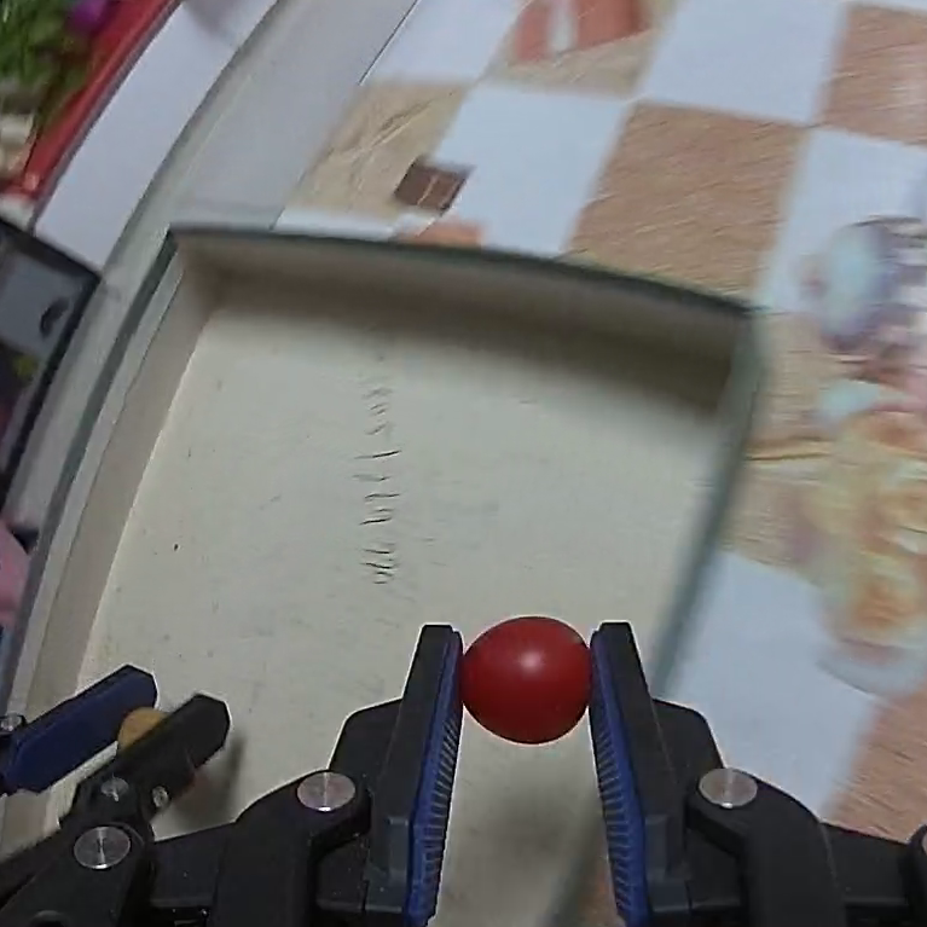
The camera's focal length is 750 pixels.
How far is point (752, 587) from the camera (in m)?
0.171
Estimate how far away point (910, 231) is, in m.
0.178
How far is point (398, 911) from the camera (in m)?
0.062
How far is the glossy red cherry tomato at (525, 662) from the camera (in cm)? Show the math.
Actual size: about 2.0 cm
Opposite edges: (525, 616), (525, 745)
Size in the image = 745 - 616 = 129 px
Distance from the camera = focal length * actual size / size in the image = 750 * 2.0 / 129 = 11.6 cm
